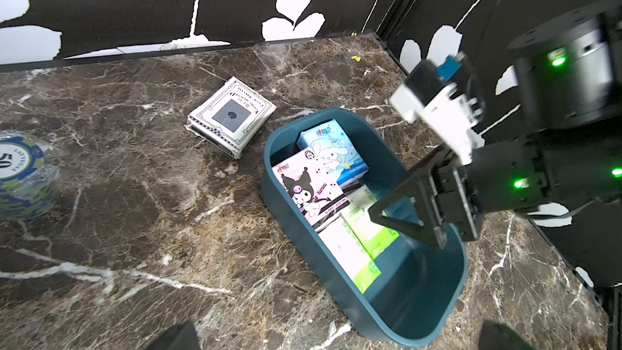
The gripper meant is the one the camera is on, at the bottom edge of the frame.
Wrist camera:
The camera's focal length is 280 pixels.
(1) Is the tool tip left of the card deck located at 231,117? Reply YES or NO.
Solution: NO
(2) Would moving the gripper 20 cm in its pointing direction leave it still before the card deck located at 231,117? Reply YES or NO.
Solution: YES
